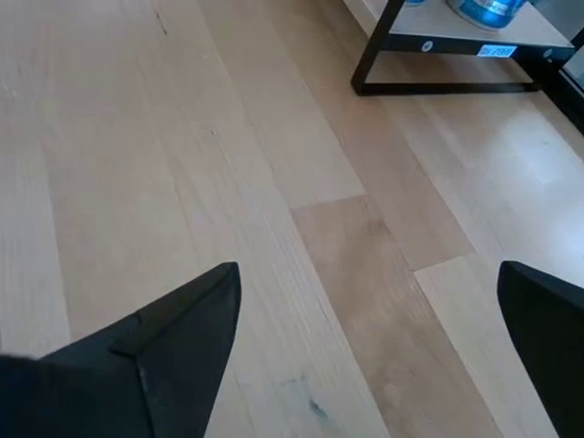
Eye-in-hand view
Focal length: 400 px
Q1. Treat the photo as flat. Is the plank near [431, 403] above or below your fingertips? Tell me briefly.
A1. In the photo, the plank near [431, 403] is below the fingertips.

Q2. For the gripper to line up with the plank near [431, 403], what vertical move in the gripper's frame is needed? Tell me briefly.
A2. 0.071 meters down in the tool frame.

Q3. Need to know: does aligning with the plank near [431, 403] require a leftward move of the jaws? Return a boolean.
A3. false

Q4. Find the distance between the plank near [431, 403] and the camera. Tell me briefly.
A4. About 0.160 meters from the camera.

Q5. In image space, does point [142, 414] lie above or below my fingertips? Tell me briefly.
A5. In the photo, point [142, 414] is below the fingertips.

